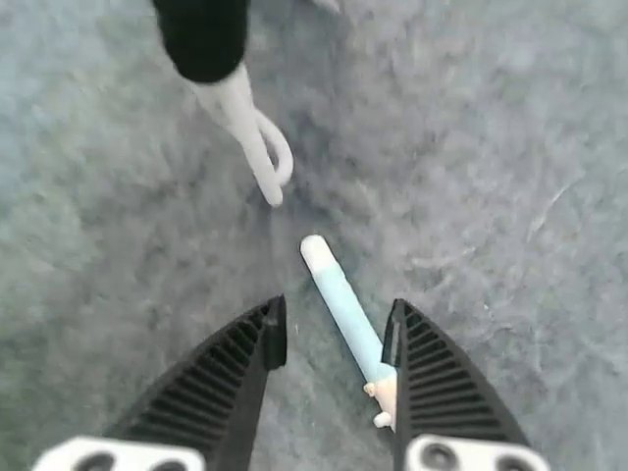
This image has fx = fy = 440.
Prompt: the light blue pen seen at [339, 293] further than 32 cm from cam
Return JSON.
Response: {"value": false}

Prompt: What's the length of the vector from the spot at pixel [234, 231] to the light blue pen seen at [339, 293] (cm)? Return JSON.
Response: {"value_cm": 5.2}

Prompt: Is the spot at pixel [119, 117] in excess of 8 cm from the lens? Return JSON.
Response: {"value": true}

Prompt: what is distance of the spot at pixel [153, 178] to the camera
Give it in cm. Return JSON.
Response: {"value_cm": 18.8}

Prompt: What's the as-the-crow-flies distance from the spot at pixel [212, 142] to the spot at pixel [119, 117] (cm)? Return JSON.
Response: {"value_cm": 4.1}

